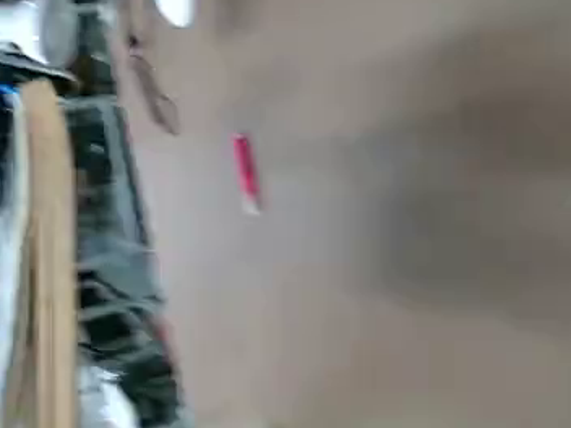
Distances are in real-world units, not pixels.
Between the spot at pixel x=200, y=245 and the spot at pixel x=197, y=334, the distance is 26.8 centimeters.
As far as I can tell, the spot at pixel x=373, y=177 is 71.6 centimeters from the camera.
In this image, the spot at pixel x=200, y=245 is behind the spot at pixel x=422, y=318 by roughly 59.7 centimeters.
Taking depth into account, the spot at pixel x=360, y=248 and the spot at pixel x=422, y=318 are 12.0 centimeters apart.
The estimated depth of the spot at pixel x=360, y=248 from the camera is 76.8 centimeters.
Of the spot at pixel x=354, y=423 and the spot at pixel x=197, y=334, the more remote from the camera is the spot at pixel x=197, y=334.
